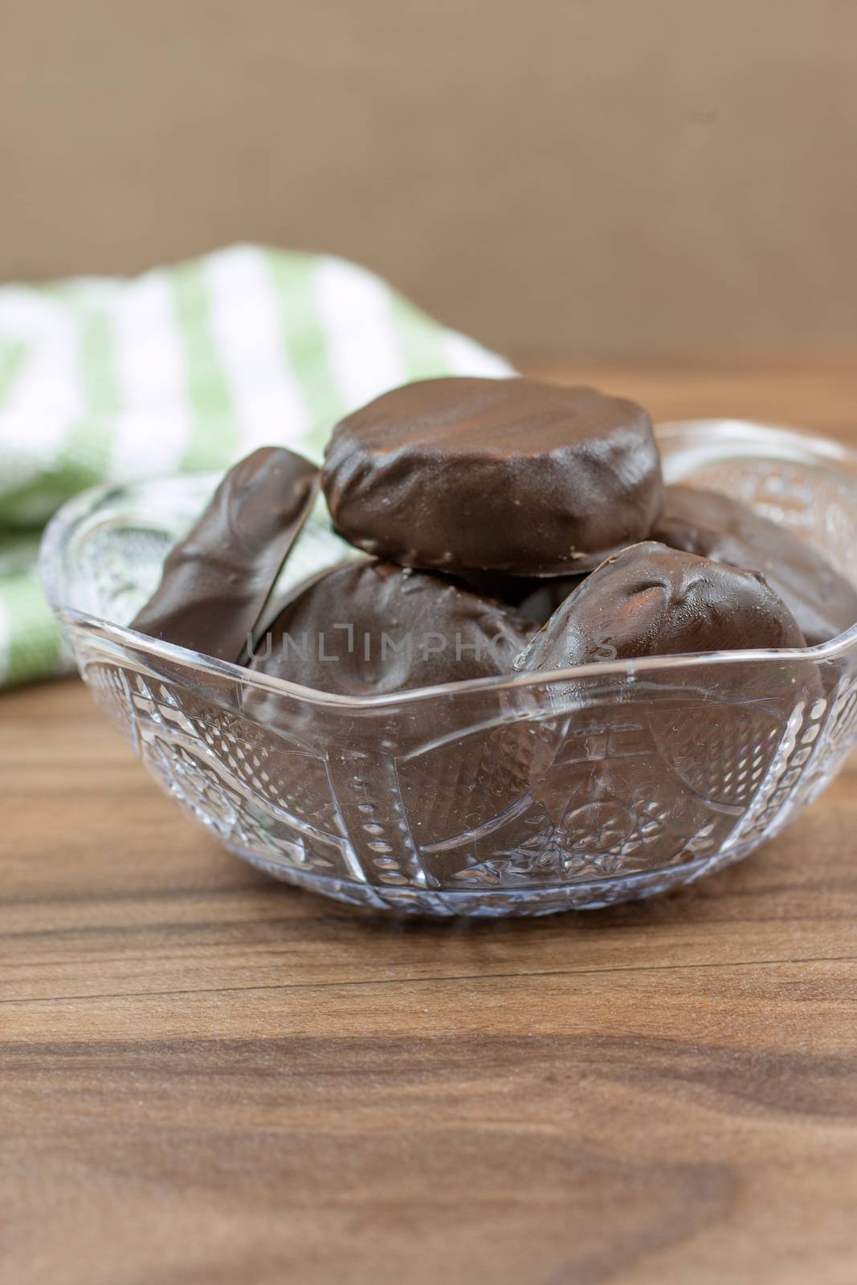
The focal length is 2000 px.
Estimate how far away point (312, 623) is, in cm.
31.8
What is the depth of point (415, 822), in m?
0.299
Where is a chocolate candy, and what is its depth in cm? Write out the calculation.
Position in the image: (495, 477)
Edges: (323, 475), (659, 477)
Apparent span = √((659 - 323)² + (477 - 475)²) = 336 px
Physical span ≈ 5.3 cm
Depth = focal length × physical span / apparent span = 2000 × 5.3 / 336 = 31.5 cm
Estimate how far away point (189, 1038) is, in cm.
29.4
